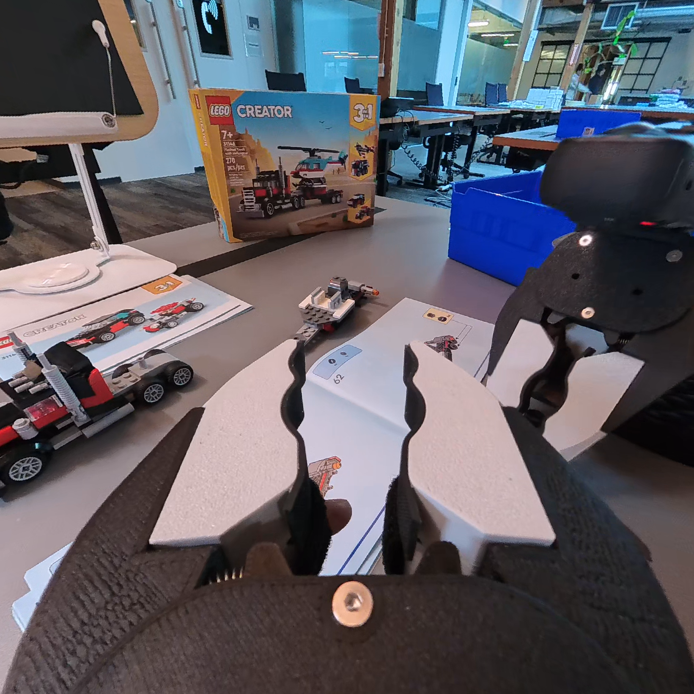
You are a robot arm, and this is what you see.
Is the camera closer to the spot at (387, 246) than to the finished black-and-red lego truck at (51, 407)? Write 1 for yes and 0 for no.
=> 0
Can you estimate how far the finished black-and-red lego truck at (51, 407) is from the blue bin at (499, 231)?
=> 471 millimeters
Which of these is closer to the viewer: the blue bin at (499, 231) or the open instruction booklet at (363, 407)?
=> the open instruction booklet
